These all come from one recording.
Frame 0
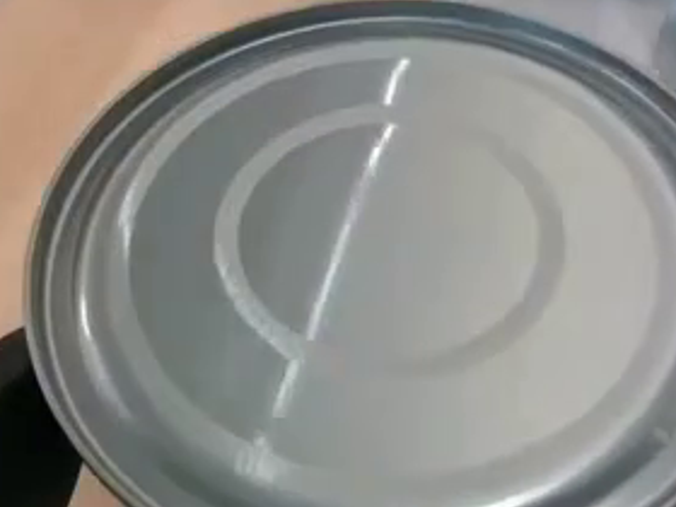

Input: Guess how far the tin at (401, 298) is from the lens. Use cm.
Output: 9
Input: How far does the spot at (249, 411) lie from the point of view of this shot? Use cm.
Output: 8
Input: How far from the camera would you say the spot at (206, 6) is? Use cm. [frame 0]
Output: 32
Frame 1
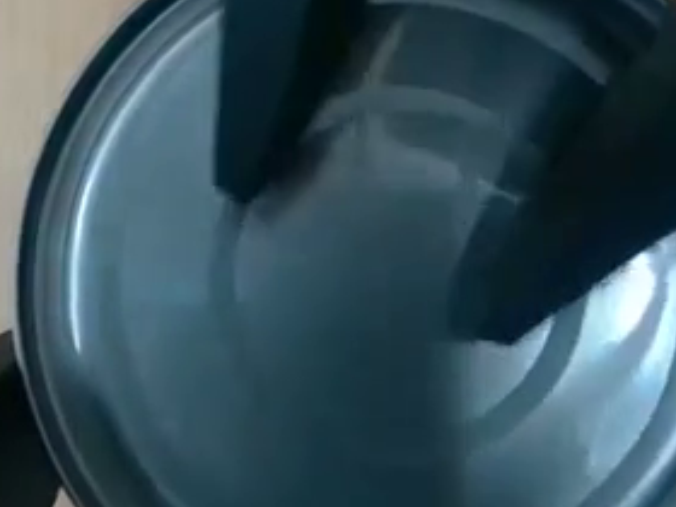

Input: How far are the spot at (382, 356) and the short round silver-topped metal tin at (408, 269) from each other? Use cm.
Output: 1
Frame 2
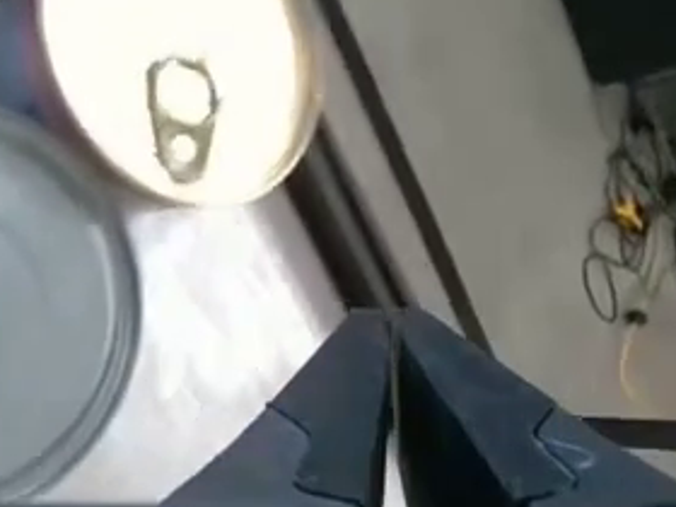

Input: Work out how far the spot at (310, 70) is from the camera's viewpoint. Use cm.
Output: 22
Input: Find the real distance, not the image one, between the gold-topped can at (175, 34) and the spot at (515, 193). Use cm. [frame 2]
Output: 197
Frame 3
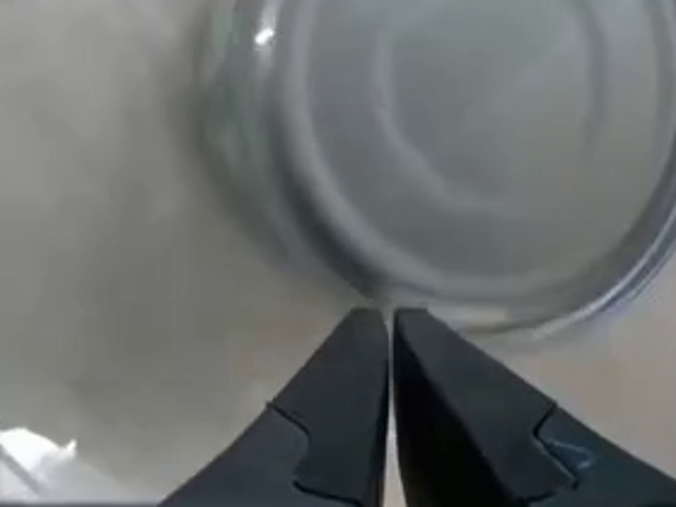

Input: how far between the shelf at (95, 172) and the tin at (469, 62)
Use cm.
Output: 7
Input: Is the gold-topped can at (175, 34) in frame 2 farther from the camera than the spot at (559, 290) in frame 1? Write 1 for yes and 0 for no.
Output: 1
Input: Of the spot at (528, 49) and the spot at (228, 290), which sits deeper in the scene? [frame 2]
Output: spot at (528, 49)
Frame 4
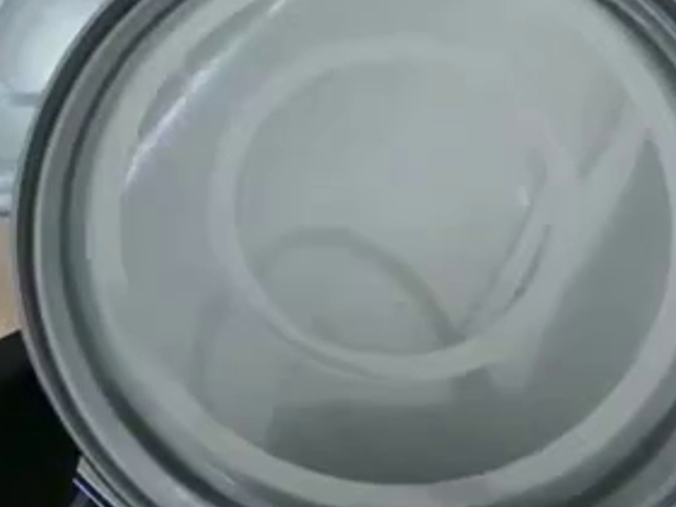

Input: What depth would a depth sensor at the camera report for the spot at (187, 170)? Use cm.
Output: 9
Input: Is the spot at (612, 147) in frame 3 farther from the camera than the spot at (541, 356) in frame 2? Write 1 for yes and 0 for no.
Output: 0
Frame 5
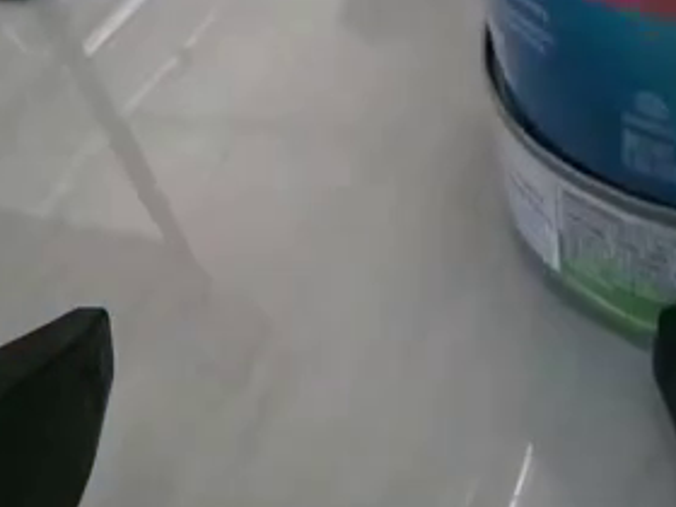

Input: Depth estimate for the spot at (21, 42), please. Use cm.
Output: 24
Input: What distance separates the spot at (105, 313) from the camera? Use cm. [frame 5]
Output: 11
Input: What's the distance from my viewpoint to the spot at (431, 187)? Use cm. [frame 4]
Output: 9
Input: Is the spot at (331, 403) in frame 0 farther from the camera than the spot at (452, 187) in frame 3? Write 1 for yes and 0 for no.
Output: 0
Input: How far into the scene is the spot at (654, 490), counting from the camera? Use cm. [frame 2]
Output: 6
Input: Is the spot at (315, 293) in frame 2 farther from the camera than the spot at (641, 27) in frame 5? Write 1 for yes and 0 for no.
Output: 1
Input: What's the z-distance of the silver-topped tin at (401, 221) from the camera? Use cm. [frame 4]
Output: 9
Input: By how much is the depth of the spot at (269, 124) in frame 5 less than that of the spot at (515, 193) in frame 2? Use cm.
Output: 190
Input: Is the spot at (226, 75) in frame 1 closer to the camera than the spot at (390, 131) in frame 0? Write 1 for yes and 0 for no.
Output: 1
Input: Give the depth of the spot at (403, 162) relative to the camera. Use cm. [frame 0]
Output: 10
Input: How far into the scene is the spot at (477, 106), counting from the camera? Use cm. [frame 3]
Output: 15
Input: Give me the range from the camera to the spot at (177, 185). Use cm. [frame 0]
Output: 10
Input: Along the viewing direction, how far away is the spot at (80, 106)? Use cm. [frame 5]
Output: 20
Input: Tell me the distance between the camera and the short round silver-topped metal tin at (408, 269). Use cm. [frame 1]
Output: 8
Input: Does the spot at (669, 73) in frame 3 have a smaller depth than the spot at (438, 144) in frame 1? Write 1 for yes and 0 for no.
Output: 0
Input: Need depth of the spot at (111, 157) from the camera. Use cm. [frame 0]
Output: 10
